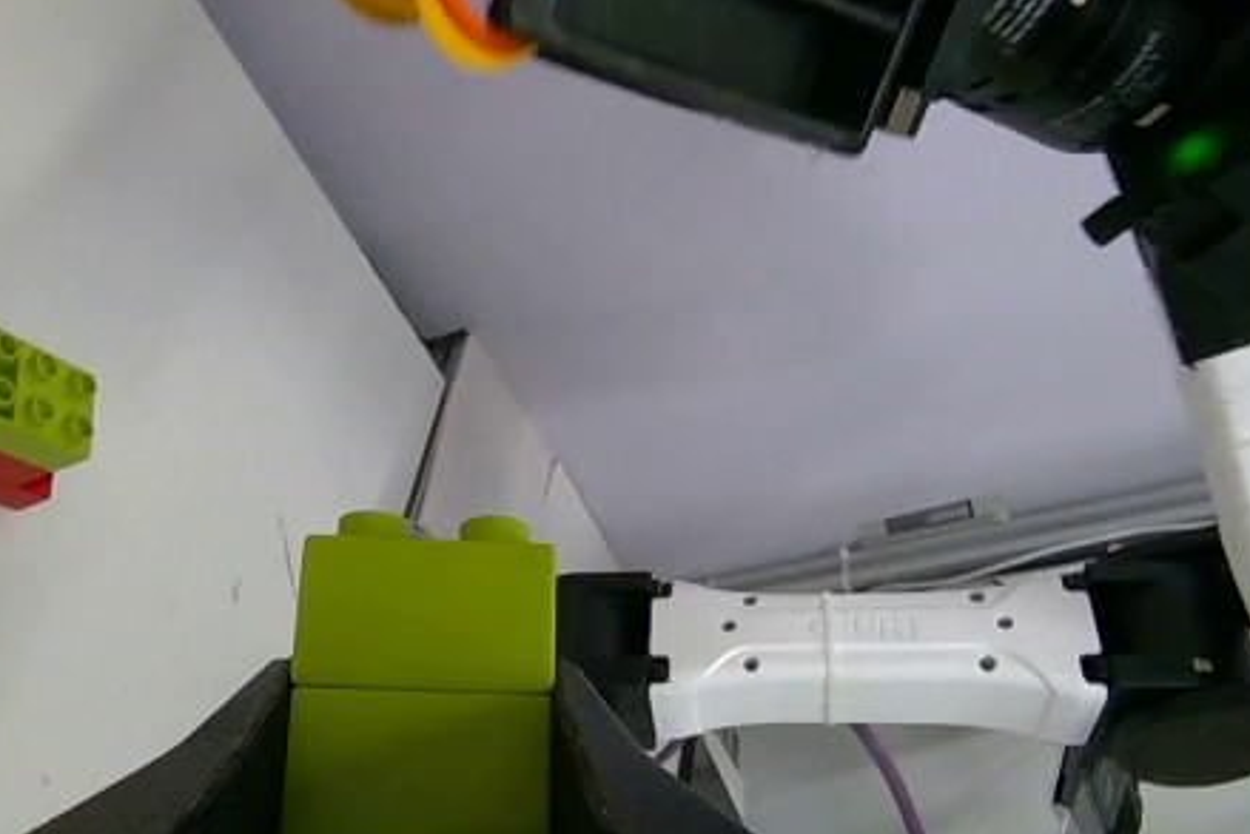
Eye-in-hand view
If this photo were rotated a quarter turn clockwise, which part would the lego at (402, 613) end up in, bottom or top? Top
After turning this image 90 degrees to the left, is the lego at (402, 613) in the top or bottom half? Bottom
